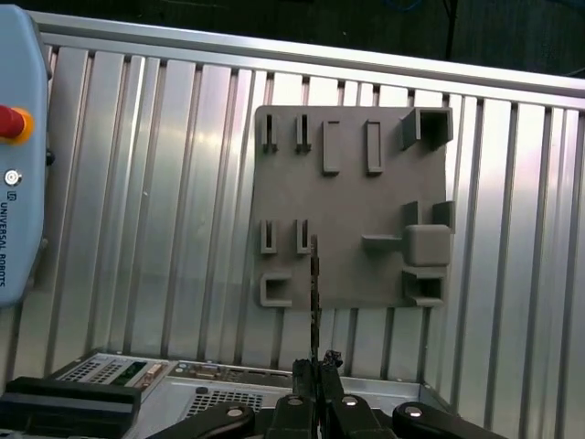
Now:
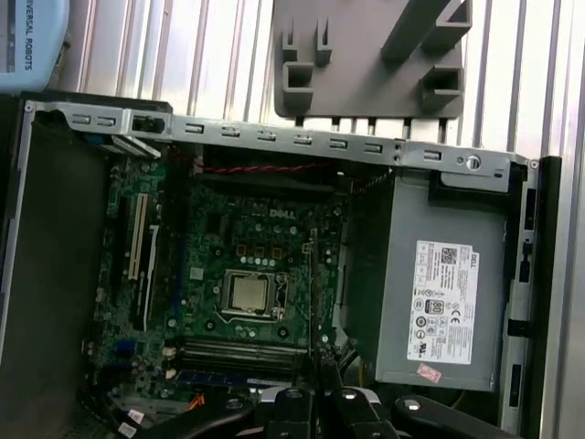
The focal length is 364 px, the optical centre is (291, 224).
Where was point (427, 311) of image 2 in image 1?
out of view
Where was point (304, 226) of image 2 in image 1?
hidden
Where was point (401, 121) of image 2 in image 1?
[384, 311]
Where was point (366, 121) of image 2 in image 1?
[348, 312]
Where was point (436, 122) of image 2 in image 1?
[420, 311]
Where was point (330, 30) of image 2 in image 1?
[311, 219]
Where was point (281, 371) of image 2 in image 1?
out of view
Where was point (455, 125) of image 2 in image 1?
[439, 312]
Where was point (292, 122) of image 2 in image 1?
[273, 313]
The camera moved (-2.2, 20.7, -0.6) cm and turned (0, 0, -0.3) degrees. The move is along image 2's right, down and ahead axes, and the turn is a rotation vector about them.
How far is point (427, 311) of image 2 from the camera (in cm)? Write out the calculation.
Same point in image 1: out of view, so can't triangulate
Depth ~ 23.6 cm
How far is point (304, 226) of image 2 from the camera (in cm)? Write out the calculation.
Same point in image 1: hidden, so can't triangulate
Depth ~ 37.8 cm
